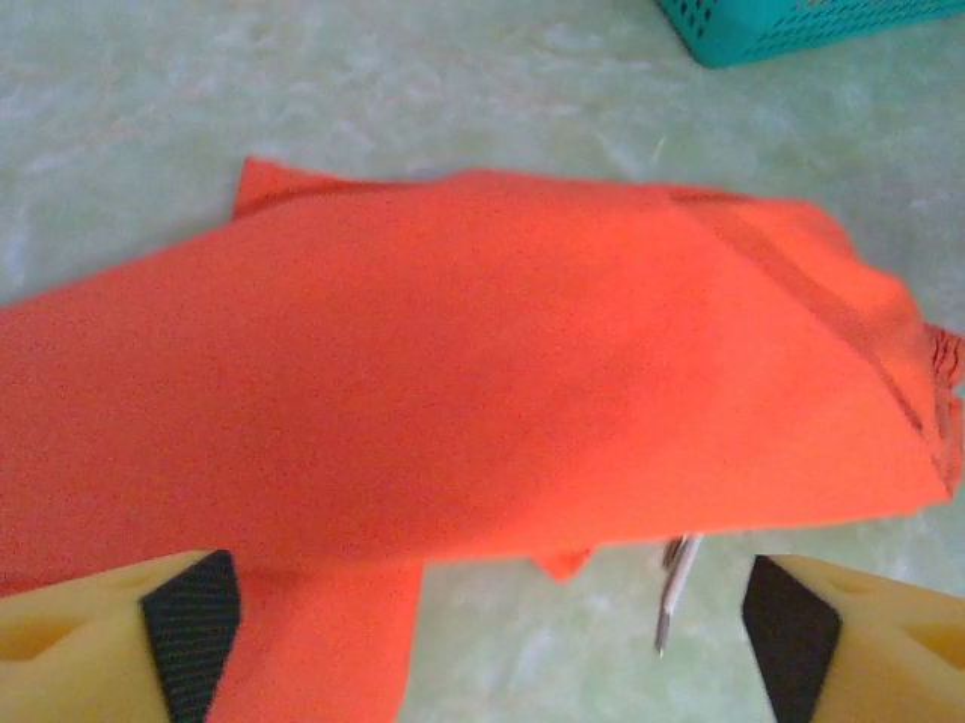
What's the horizontal offset of the teal basket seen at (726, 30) from the tool tip in this view, in centimetres? Count right as positive.
Answer: 13.9
My camera shows the teal basket; should I move up or down in this frame to point straight at it?
Answer: up
How long is a straight line from the fingertips to the fabric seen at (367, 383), in centimetres?
Answer: 13.4
How far away from the viewer does the teal basket sit, in centimetres?
Answer: 35.4
